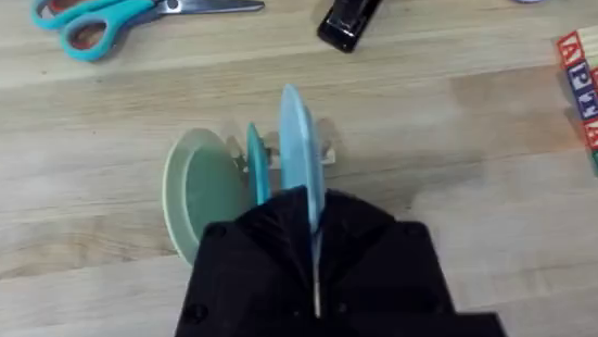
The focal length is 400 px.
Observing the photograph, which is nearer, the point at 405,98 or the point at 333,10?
the point at 333,10

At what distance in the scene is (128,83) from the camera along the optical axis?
398 millimetres

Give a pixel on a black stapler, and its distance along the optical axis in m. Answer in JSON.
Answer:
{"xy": [353, 11], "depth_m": 0.365}

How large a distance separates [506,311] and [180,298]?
30.7 cm

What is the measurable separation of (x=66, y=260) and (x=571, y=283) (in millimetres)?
479

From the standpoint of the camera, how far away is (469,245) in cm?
38.1

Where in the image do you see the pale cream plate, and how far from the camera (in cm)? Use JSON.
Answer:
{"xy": [194, 191], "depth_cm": 28.4}

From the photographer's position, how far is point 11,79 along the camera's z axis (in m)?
0.395

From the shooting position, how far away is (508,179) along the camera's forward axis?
1.288ft

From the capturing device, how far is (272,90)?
1.313ft

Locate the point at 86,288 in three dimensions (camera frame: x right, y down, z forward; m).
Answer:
(-0.193, 0.109, 0.366)

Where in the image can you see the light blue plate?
(293,142)

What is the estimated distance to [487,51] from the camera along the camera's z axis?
414 millimetres

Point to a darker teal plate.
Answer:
(253, 158)

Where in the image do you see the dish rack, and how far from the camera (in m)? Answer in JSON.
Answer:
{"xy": [330, 152], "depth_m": 0.375}

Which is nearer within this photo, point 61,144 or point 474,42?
point 61,144

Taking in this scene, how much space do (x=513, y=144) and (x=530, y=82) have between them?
2.80 inches

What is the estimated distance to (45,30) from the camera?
40.4 cm

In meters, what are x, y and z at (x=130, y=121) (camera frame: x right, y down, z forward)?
(-0.163, -0.046, 0.391)

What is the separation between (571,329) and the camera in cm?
37.1

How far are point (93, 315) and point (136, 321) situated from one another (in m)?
0.038
